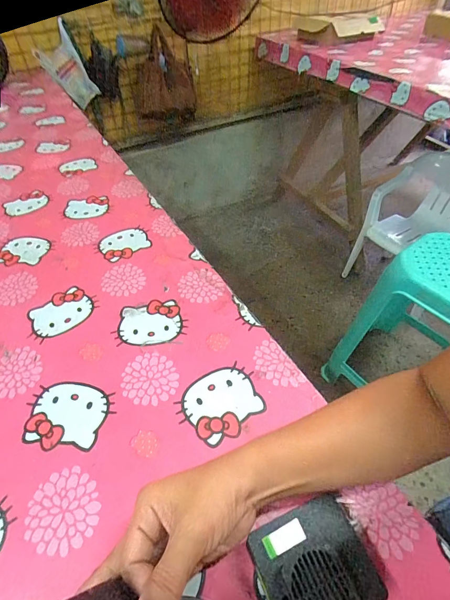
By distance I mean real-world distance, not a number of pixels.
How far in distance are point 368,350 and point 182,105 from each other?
1.396 meters

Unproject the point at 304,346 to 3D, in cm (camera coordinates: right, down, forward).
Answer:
(33.7, 19.5, 142.9)

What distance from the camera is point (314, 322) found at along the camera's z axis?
58.59 inches

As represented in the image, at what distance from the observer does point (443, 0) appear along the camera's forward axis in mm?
1761

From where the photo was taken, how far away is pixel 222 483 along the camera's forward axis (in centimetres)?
23.8

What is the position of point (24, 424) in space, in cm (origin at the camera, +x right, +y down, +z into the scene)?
(-20.7, 12.9, 35.1)

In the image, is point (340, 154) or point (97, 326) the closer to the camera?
point (97, 326)

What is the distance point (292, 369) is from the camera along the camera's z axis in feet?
1.263

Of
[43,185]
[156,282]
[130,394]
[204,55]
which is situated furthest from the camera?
[204,55]

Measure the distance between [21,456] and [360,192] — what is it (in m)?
1.955

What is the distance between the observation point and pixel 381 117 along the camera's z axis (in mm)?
1563

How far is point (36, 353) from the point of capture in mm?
409

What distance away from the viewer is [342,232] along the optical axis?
1.665 meters

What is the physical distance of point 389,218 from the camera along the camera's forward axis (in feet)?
4.872

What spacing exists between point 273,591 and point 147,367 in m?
0.235

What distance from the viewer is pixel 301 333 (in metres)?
1.459

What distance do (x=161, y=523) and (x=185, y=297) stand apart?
0.929 ft

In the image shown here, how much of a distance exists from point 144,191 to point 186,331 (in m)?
0.363

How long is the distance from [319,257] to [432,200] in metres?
0.538

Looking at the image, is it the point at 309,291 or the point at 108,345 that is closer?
the point at 108,345

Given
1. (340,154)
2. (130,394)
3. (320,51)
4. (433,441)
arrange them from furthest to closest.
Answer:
(340,154), (320,51), (130,394), (433,441)

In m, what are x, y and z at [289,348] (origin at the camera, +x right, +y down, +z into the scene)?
(0.273, 0.204, 1.430)

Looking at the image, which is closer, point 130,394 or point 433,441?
point 433,441
